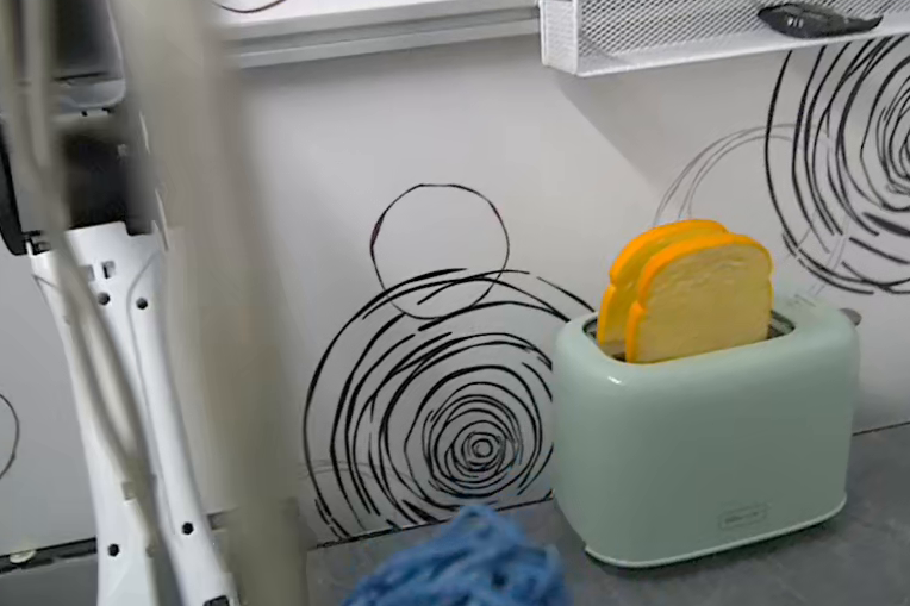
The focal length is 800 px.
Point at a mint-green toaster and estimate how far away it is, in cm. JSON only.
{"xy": [703, 450], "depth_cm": 57.6}
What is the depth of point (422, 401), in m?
0.741
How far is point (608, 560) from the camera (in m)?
0.610
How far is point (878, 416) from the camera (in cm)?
84.7
